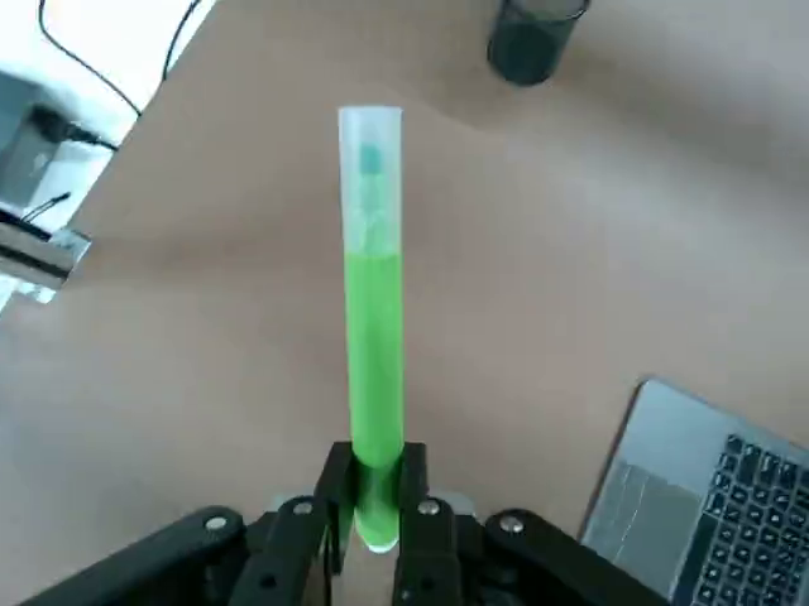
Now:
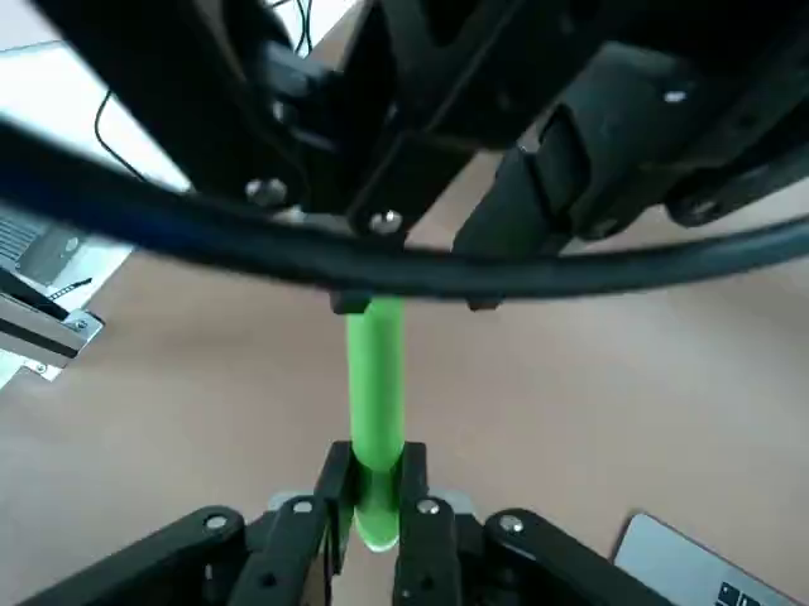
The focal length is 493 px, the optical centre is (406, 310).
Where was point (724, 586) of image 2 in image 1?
[730, 438]
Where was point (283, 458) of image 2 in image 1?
[296, 359]
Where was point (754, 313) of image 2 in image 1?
[762, 178]
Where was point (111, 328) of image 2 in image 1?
[100, 246]
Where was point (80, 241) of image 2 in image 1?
[48, 157]
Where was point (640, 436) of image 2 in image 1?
[649, 308]
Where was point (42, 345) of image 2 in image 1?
[33, 266]
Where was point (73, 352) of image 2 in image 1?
[65, 273]
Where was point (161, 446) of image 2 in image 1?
[171, 358]
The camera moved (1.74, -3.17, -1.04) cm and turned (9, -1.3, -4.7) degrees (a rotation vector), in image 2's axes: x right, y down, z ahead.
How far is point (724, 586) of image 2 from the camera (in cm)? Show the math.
In image 1: (730, 438)
Lens distortion: small
Without the rotation = (730, 438) rotated by (-9, 1.3, 4.7) degrees = (751, 557)
Disparity in y = 557 − 586 = -29 px
Pixels from centre = 557 − 310 = 247 px
Depth = (focal length × move down − pixels from centre × move ahead) ÷ disparity = (493 × (-3.17) − 247 × (-1.04)) ÷ (-29) = (-1562.81 − (-256.88)) ÷ (-29) = -1305.93 ÷ (-29) = 45.0 cm
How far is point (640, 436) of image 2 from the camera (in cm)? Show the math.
In image 1: (649, 308)
Lens distortion: small
Without the rotation = (649, 308) rotated by (-9, 1.3, 4.7) degrees = (663, 407)
Disparity in y = 407 − 436 = -29 px
Pixels from centre = 407 − 310 = 97 px
Depth = (focal length × move down − pixels from centre × move ahead) ÷ disparity = (493 × (-3.17) − 97 × (-1.04)) ÷ (-29) = (-1562.81 − (-100.88)) ÷ (-29) = -1461.93 ÷ (-29) = 50.4 cm
